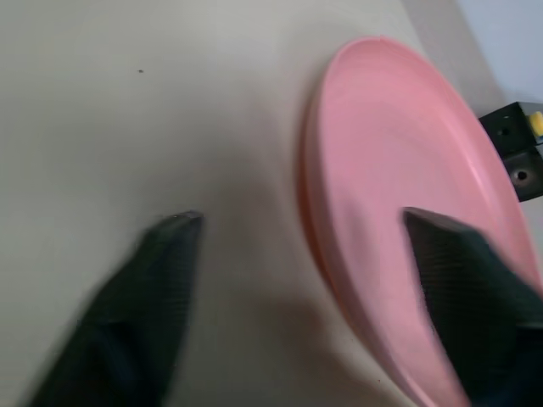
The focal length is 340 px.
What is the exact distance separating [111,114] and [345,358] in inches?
4.54

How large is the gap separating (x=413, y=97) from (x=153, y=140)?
181mm

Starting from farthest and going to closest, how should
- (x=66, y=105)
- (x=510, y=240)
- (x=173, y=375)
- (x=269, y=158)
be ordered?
(x=510, y=240) > (x=269, y=158) > (x=66, y=105) > (x=173, y=375)

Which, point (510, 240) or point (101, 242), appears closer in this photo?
point (101, 242)

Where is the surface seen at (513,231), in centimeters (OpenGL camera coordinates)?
(16.2, -1.9, -22.1)

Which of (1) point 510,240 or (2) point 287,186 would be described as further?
(1) point 510,240

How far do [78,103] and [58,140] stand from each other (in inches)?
0.55

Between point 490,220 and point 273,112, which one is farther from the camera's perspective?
point 490,220

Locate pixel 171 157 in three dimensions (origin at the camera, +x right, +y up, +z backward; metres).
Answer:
(-0.032, 0.015, -0.110)

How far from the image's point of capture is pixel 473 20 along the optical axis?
42.3 cm

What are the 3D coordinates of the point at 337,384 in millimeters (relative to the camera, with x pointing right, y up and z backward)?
(24, -63, -116)

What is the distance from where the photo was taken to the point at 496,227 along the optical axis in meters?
0.227

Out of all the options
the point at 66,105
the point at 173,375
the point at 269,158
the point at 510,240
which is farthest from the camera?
the point at 510,240

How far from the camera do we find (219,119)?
0.422 ft

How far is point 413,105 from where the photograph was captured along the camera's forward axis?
225mm

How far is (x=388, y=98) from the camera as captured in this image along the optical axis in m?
0.208

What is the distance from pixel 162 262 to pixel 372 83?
17.1 centimetres

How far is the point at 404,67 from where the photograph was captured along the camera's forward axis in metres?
0.202

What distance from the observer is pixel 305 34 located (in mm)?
184

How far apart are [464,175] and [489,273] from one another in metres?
0.206

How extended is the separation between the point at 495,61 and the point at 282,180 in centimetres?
43.7

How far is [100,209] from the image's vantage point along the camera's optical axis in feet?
0.300

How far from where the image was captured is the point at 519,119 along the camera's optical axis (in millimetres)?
284
